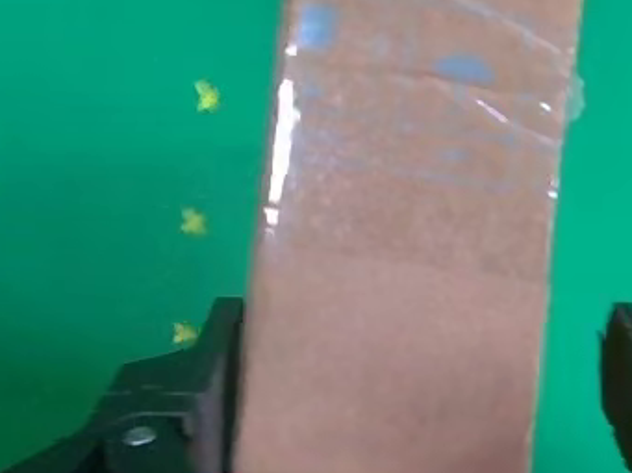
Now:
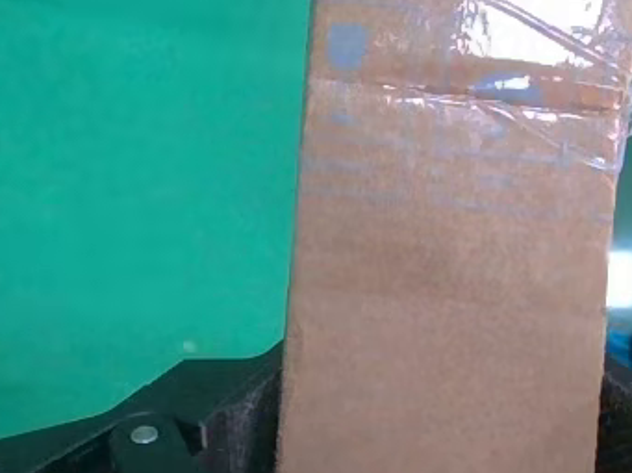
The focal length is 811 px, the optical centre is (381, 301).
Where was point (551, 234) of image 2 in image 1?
moved
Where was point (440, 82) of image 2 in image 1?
moved
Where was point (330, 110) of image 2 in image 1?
moved
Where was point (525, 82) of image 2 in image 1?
moved
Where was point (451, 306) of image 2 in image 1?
moved
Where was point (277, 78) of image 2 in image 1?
out of view
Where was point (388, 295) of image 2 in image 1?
moved
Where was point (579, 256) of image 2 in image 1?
moved
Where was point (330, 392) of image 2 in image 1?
moved
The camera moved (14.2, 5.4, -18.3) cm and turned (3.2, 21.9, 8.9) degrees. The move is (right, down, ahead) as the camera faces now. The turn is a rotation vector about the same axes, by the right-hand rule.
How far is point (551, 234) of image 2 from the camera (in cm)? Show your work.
In image 1: it moved, so can't triangulate
Depth by eye ~ 12.6 cm
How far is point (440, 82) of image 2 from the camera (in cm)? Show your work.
In image 1: it moved, so can't triangulate
Depth by eye ~ 12.3 cm
